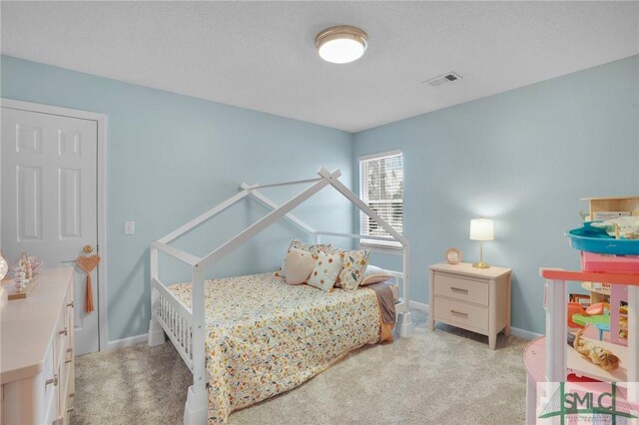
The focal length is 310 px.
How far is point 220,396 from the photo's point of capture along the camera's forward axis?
168 cm

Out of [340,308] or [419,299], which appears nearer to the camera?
[340,308]

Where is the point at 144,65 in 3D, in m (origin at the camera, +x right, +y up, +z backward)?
(-1.36, 1.14, -2.39)

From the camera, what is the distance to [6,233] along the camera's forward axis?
7.37 feet

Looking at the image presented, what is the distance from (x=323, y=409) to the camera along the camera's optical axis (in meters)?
1.87

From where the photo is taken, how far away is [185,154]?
9.86ft

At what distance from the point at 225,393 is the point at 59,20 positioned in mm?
2404

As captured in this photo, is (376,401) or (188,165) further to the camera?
(188,165)

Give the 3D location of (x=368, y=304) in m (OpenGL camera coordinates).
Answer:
(0.42, -0.78, -2.62)

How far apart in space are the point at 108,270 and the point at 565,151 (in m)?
4.01

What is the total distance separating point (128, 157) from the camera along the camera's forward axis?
272 cm

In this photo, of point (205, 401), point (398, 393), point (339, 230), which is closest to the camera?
point (205, 401)

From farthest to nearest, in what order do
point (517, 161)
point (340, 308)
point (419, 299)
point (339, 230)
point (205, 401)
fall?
point (339, 230) → point (419, 299) → point (517, 161) → point (340, 308) → point (205, 401)

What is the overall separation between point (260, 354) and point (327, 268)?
1.03 m

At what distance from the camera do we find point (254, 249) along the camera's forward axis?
3.44 metres

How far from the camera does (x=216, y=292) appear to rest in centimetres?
265

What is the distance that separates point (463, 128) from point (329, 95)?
1463mm

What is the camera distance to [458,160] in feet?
10.9

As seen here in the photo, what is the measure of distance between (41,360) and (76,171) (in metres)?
2.20

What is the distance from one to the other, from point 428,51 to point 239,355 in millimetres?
2369

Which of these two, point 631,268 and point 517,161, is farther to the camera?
point 517,161

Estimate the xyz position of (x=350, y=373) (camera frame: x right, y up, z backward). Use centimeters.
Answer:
(23, -118, -227)

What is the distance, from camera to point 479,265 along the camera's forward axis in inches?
115
